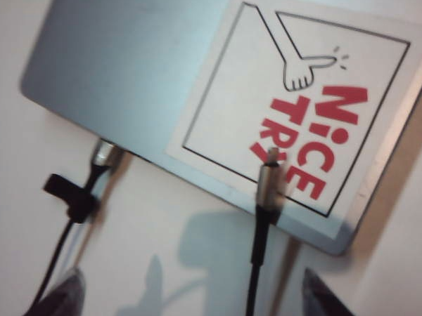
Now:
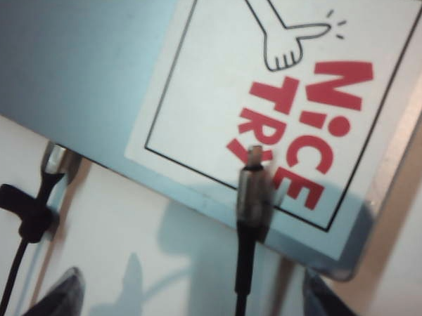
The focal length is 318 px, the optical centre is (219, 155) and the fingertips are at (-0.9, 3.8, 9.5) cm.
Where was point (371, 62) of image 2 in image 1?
[366, 88]
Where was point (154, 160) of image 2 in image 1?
[190, 157]
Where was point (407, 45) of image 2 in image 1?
[394, 77]
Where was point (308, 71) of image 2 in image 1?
[317, 93]
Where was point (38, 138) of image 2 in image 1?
[89, 136]
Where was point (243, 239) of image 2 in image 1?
[260, 220]
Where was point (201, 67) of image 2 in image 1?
[232, 85]
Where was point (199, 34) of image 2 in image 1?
[232, 60]
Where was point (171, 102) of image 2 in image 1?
[206, 111]
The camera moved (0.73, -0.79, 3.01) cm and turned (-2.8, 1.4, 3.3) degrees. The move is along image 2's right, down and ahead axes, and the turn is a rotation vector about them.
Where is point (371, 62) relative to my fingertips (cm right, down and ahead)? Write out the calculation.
In image 1: (366, 88)
Lens distortion: small
Without the rotation = (366, 88) rotated by (2.8, -1.4, -3.3) degrees = (354, 64)
Disparity in x = 354 − 371 = -17 px
Pixels from centre = 354 − 219 = 135 px
Depth = (focal length × move right − pixels from centre × move ahead) / disparity = (318 × 0.73 − 135 × 3.01) / (-17) = (232.14 − 406.35) / (-17) = -174.21 / (-17) = 10.2 cm
Right of the camera = (x − centre x) × depth / focal length = (371 − 219) × 10.2 / 318 = 4.9 cm
Down from the camera = (y − centre y) × depth / focal length = (62 − 155) × 10.2 / 318 = -3.0 cm
Offset = (right, down, depth) − fingertips = (4.9, -3.0, 10.2) − (-0.9, 3.8, 9.5) = (5.8, -6.8, 0.7) cm
Between the fingers? no
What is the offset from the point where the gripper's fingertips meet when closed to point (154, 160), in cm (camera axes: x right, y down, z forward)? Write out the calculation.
In image 1: (190, 157)
Lens distortion: small
Without the rotation = (190, 157) rotated by (2.8, -1.4, -3.3) degrees = (182, 143)
Disparity in x = 182 − 154 = 28 px
Pixels from centre = 182 − 219 = -37 px
Depth = (focal length × move right − pixels from centre × move ahead) / disparity = (318 × 0.73 − (-37) × 3.01) / 28 = (232.14 − (-111.37)) / 28 = 343.51 / 28 = 12.3 cm
Right of the camera = (x − centre x) × depth / focal length = (154 − 219) × 12.3 / 318 = -2.5 cm
Down from the camera = (y − centre y) × depth / focal length = (160 − 155) × 12.3 / 318 = 0.2 cm
Offset = (right, down, depth) − fingertips = (-2.5, 0.2, 12.3) − (-0.9, 3.8, 9.5) = (-1.6, -3.6, 2.8) cm
Between the fingers? no
